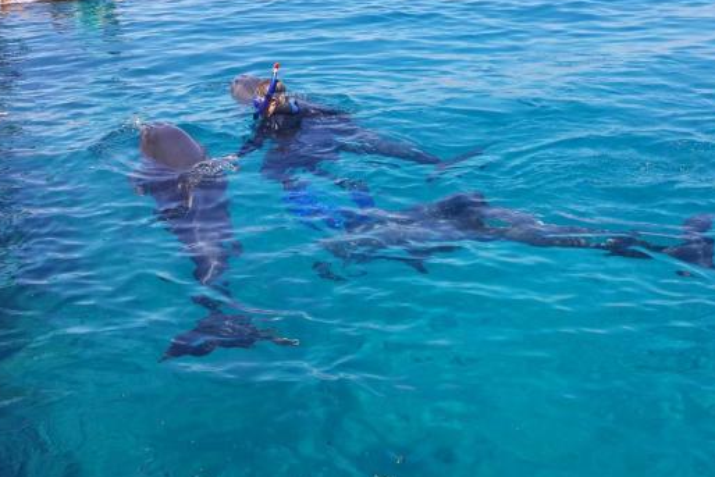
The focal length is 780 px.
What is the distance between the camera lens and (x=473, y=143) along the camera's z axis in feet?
39.5

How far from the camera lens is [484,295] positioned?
8082 mm

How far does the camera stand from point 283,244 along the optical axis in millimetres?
9236

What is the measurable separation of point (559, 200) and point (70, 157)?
24.1 feet

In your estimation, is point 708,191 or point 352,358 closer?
point 352,358

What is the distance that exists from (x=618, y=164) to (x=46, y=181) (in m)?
8.14

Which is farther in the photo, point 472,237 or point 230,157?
point 230,157

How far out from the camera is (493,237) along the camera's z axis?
907cm

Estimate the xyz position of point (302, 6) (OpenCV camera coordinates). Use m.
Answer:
(-1.63, -6.87, 22.92)

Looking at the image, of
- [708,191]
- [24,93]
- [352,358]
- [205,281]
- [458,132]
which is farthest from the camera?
[24,93]

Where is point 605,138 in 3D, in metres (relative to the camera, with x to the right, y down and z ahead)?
(3.76, -1.52, 11.80)

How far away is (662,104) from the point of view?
13.2 metres

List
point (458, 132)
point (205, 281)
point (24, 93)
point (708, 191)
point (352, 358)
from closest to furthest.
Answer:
point (352, 358) < point (205, 281) < point (708, 191) < point (458, 132) < point (24, 93)

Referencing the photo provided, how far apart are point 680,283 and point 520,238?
1.79 m

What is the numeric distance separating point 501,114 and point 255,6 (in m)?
12.7

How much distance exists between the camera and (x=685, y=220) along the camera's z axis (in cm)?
930

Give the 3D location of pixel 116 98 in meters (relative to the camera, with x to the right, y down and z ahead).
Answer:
(-4.67, -2.72, 14.97)

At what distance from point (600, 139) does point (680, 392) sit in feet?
19.5

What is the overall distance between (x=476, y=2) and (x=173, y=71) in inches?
369

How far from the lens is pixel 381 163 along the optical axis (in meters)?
11.4

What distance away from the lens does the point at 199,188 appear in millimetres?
10349

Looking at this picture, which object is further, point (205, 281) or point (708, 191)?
point (708, 191)

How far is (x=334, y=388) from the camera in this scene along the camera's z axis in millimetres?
6764
